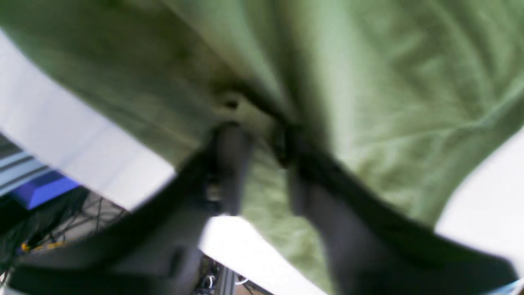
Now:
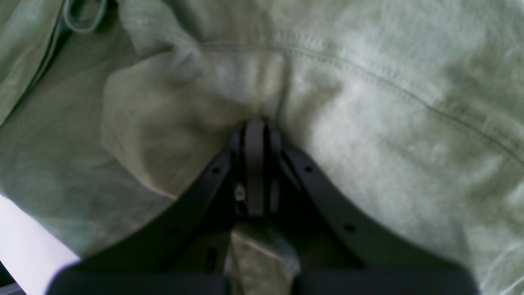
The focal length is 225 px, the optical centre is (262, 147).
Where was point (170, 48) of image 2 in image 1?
out of view
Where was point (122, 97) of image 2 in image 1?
out of view
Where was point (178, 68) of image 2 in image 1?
out of view
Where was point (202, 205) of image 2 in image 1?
on the gripper
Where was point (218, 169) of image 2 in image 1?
on the gripper
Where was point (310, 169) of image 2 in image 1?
on the gripper
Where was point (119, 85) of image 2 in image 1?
out of view
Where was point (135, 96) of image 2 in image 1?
out of view
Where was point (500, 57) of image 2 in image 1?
out of view
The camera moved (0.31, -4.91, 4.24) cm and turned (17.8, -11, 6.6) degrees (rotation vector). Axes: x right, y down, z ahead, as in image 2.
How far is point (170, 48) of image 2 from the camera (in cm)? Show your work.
In image 1: out of view, so can't triangulate
Depth: about 10.8 cm
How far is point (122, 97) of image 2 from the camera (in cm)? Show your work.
In image 1: out of view, so can't triangulate
Depth: about 11.2 cm
